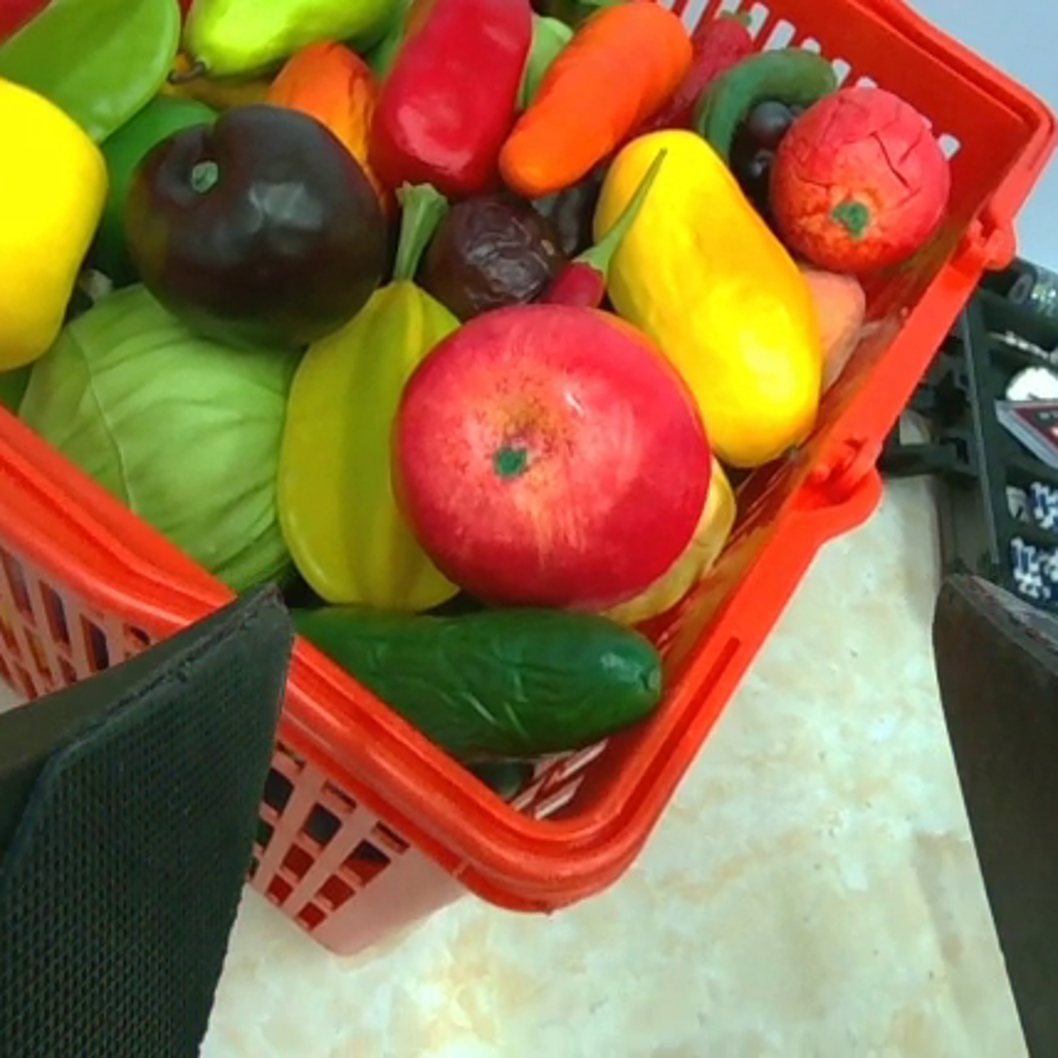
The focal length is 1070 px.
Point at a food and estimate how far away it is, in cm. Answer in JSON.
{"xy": [255, 203], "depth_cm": 25.7}
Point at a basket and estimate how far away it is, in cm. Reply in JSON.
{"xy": [87, 601], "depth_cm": 19.8}
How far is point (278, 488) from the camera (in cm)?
29.2
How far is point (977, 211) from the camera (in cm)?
44.9
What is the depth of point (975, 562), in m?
0.60
